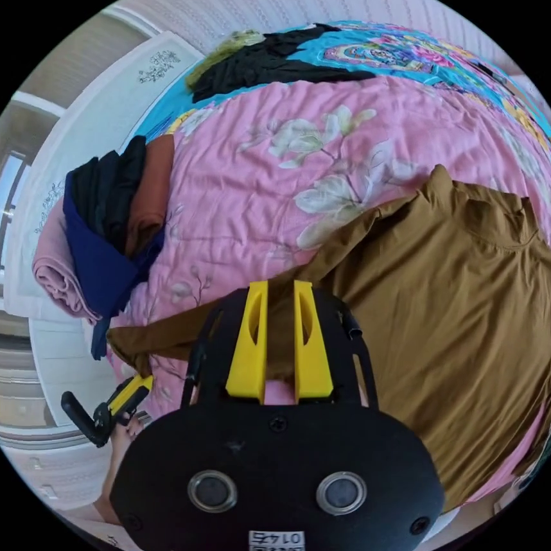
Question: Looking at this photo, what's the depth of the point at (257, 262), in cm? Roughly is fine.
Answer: about 21 cm

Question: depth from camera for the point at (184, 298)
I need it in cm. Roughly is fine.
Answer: about 25 cm

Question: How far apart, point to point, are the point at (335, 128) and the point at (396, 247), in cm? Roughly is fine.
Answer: about 18 cm

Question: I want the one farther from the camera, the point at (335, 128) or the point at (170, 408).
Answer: the point at (170, 408)

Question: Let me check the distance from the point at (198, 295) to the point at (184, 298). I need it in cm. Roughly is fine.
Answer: about 3 cm

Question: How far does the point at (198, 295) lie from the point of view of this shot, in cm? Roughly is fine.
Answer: about 24 cm

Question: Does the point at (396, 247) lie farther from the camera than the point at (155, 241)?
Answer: no

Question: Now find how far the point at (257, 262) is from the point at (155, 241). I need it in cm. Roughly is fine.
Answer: about 21 cm

